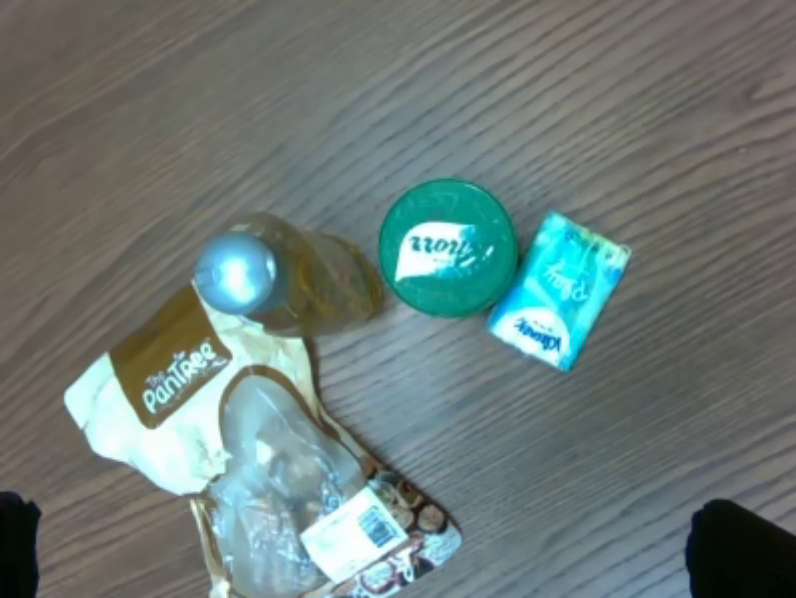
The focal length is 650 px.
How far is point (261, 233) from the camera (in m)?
0.242
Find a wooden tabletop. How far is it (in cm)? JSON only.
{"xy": [786, 117], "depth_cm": 35.5}
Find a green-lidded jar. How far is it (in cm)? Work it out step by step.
Pixel: (446, 249)
Endpoints: (377, 247), (518, 247)
Span in pixels = 518 - 377 = 141 px
Physical span ≈ 6.5 cm
Depth = focal length · physical span / span in pixels = 650 · 6.5 / 141 = 30.0 cm
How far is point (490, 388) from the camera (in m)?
0.383
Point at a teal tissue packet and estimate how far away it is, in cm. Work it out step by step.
Pixel: (556, 291)
Endpoints: (524, 354), (591, 230)
Span in pixels = √((591 - 524)² + (354 - 230)²) = 141 px
Physical span ≈ 7.5 cm
Depth = focal length · physical span / span in pixels = 650 · 7.5 / 141 = 34.6 cm
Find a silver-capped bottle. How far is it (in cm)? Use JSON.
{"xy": [239, 267], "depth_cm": 23.7}
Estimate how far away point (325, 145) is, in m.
0.402
